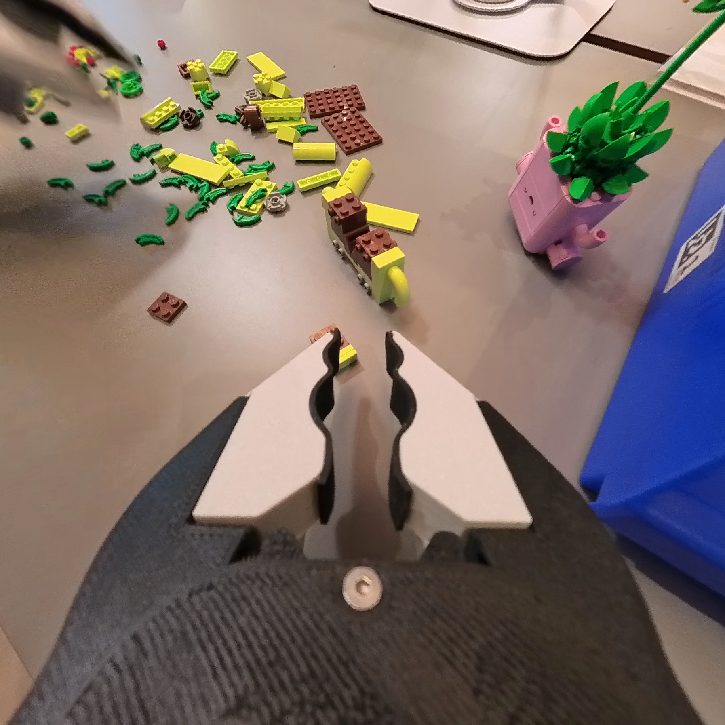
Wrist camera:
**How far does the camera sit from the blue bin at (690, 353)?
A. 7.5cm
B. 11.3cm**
B.

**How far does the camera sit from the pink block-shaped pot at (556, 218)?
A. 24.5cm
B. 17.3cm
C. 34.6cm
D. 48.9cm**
B.

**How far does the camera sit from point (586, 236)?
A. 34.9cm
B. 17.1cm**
B.

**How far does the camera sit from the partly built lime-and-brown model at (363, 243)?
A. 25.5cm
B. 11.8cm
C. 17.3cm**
C.

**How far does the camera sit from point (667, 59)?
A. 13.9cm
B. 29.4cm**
B.

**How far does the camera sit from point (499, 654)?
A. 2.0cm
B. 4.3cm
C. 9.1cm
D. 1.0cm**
B.

